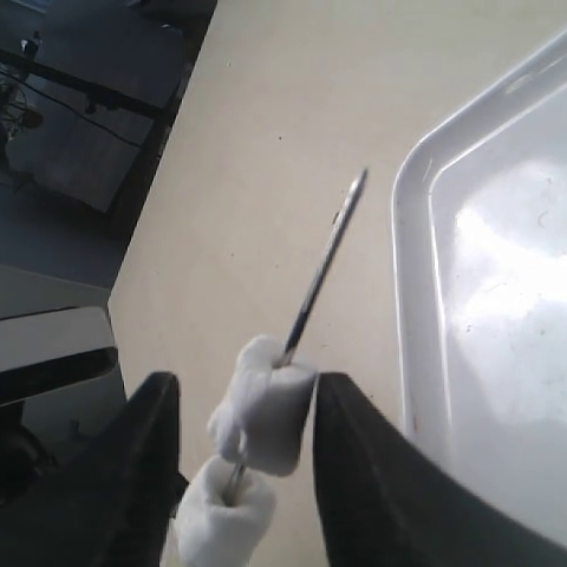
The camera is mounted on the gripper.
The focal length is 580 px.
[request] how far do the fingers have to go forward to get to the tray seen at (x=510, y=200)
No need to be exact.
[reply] 5 in
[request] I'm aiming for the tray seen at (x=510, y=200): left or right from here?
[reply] right
